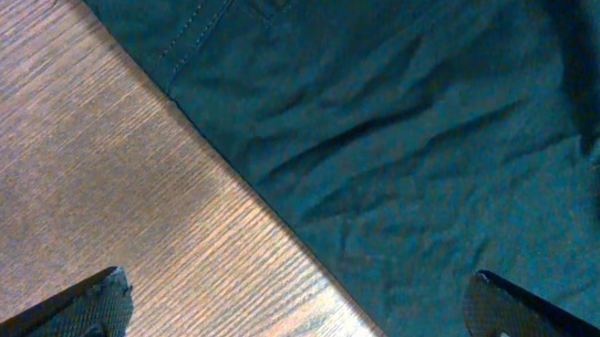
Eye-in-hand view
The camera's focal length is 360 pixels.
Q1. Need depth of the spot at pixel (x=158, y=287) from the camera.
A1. 6.9 inches

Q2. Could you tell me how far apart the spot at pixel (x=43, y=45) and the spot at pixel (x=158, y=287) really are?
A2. 5.2 inches

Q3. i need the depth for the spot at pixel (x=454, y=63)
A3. 8.3 inches

